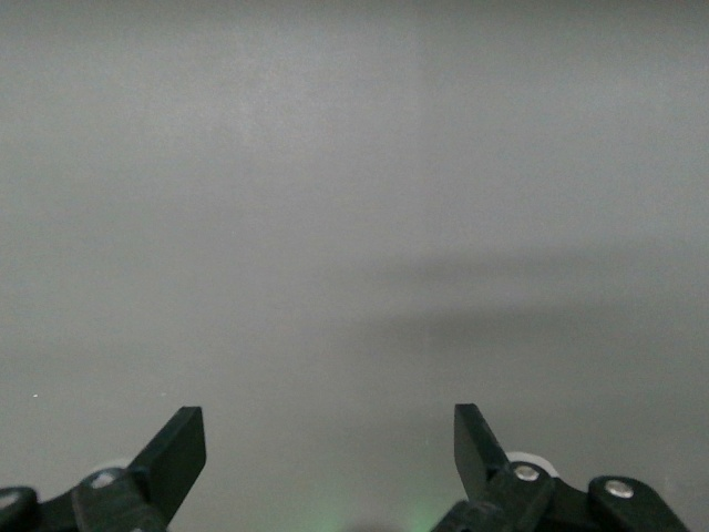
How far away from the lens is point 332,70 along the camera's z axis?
509mm

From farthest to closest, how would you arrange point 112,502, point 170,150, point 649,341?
point 649,341 > point 170,150 > point 112,502

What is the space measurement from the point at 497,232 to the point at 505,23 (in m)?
0.244

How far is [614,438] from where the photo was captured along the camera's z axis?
2.026 ft

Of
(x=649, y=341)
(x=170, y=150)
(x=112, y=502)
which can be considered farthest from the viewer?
(x=649, y=341)

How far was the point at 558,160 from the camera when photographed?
0.528m

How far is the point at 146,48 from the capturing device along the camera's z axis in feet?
1.660

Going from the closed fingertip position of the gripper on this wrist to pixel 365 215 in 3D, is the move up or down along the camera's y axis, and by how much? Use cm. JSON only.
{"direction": "up", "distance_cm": 13.3}

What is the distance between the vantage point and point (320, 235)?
55.5 cm

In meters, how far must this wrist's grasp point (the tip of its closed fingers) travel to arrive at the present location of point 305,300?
0.417

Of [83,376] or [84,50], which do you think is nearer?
[84,50]

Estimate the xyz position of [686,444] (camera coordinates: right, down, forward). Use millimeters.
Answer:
(476, 253, 618)

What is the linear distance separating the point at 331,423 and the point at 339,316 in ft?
0.541

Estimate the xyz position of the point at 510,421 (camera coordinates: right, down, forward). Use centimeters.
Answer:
(21.9, 21.7, 61.4)

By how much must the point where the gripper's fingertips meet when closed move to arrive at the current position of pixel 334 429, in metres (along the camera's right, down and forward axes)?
(-0.024, 0.168, 0.457)

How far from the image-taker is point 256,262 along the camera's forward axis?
0.565 metres

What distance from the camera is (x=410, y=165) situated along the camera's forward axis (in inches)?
20.99

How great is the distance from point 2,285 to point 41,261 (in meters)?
0.068

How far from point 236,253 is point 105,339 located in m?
0.229

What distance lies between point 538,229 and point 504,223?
0.149 feet

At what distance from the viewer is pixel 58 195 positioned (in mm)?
549

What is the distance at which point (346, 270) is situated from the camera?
0.566 metres

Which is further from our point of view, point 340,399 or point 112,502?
point 340,399

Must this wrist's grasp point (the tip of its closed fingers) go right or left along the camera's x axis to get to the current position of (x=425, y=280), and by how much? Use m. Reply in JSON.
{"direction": "right", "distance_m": 0.100}

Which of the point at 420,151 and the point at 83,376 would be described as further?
the point at 83,376

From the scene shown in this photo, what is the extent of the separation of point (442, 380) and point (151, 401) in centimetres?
41.9

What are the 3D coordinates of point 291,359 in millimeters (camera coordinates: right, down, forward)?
(-92, 123, 597)
